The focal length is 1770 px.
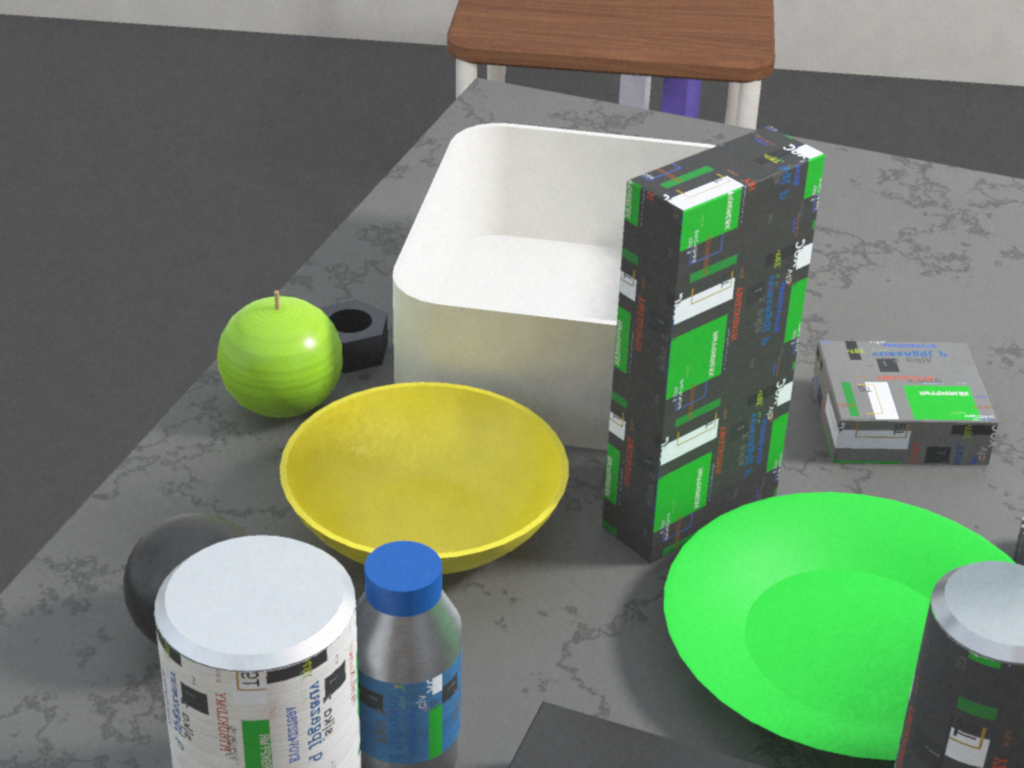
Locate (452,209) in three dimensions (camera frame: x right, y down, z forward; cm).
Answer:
(-3.5, -10.3, 104.3)

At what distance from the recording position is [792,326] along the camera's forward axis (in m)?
0.826

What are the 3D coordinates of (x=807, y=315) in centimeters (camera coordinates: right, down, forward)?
(17.2, -4.0, 102.9)

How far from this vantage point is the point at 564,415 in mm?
909

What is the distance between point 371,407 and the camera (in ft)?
2.925

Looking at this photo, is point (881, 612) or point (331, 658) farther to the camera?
point (881, 612)

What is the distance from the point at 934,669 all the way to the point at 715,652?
0.158 m

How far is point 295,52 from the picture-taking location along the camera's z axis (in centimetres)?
339.5

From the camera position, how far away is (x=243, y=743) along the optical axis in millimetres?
649

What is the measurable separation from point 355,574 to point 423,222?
0.719 ft

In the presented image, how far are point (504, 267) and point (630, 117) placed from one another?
228 millimetres

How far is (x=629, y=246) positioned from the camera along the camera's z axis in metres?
0.769

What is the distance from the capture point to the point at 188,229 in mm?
2834

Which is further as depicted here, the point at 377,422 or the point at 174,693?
the point at 377,422

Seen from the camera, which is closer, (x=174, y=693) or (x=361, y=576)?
(x=174, y=693)

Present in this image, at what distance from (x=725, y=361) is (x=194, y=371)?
5.873ft

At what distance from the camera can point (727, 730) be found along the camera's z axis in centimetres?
75.6

